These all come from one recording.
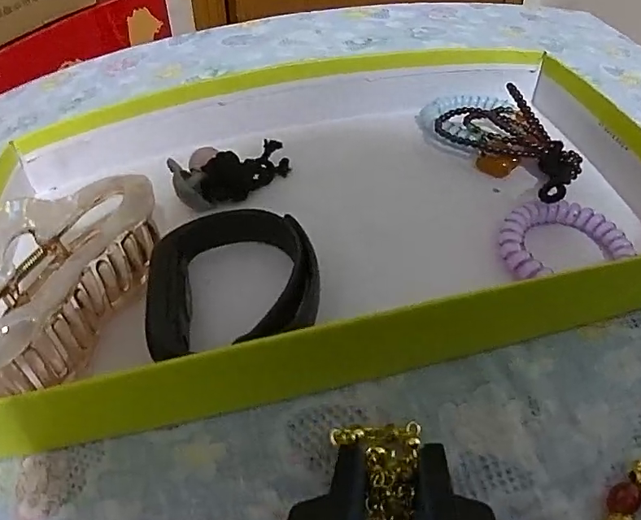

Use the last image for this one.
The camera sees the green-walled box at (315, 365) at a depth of 5.0in.
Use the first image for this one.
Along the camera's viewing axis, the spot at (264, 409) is 5.4in out.
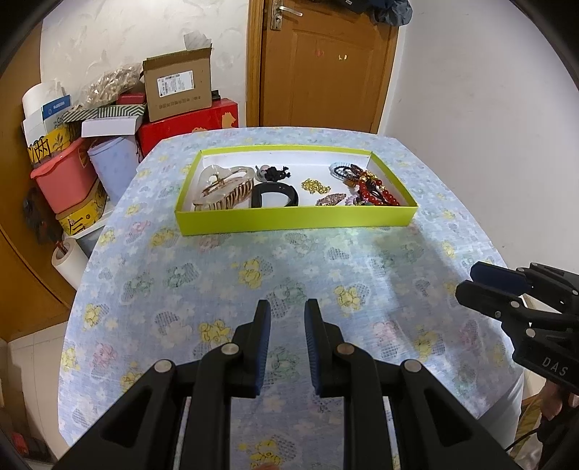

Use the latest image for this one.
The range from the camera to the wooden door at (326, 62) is 31.8in.
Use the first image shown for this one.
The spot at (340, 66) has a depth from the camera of 9.0in.
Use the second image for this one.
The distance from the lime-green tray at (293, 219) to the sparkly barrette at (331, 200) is 2.9in.
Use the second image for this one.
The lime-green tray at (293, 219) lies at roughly 8.9in from the camera.
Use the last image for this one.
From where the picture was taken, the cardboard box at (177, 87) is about 22.0in away.
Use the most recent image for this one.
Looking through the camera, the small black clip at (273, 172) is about 11.2in away.
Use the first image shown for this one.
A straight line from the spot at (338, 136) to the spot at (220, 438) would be 5.9in long.
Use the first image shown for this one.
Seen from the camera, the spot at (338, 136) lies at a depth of 9.1in.
